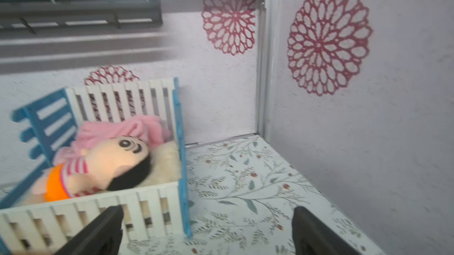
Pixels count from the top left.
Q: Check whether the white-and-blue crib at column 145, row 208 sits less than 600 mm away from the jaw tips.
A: yes
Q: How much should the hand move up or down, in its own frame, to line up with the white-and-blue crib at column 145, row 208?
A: down by 174 mm
